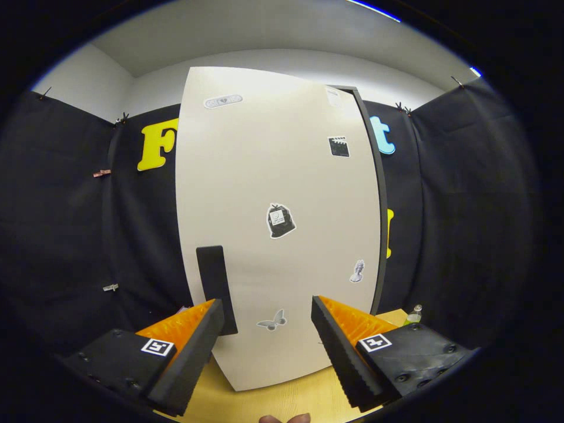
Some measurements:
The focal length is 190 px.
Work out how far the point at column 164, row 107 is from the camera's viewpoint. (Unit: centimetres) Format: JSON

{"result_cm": 79.2}

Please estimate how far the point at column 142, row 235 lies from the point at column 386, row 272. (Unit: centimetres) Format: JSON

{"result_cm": 126.8}

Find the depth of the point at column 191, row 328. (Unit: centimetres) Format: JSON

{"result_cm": 8.9}

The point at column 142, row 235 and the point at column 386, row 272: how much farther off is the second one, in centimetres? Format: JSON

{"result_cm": 17.7}

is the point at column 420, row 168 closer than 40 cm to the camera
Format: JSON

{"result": false}

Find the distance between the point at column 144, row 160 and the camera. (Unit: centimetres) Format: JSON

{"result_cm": 76.9}

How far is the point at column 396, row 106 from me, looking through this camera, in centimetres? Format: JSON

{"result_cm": 92.7}

